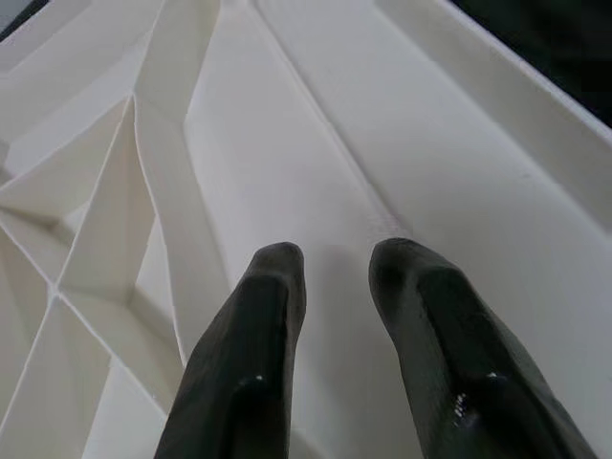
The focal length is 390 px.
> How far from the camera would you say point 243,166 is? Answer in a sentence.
Point 243,166 sits about 0.173 m away.
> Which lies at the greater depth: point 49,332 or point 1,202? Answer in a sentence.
The more distant is point 1,202.
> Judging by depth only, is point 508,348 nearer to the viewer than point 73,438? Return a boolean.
true
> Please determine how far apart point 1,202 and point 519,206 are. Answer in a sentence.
I get 0.207 m.
